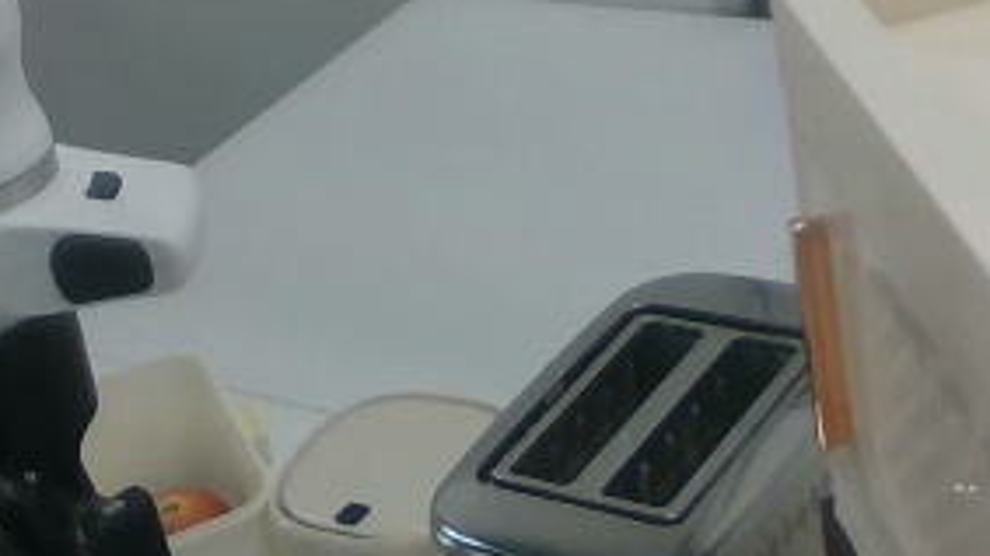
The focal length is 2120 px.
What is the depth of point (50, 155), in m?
0.698
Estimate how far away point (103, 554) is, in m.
0.708
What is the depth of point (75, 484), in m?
0.735
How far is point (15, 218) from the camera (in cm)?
67.2
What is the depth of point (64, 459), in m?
0.727
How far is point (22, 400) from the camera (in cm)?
71.0
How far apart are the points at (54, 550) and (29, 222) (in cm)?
12.8
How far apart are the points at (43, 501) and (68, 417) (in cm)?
3.0
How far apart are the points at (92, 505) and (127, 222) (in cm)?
10.3
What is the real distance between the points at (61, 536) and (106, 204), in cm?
12.2
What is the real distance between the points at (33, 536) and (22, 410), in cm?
5.3
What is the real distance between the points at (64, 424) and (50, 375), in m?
0.019
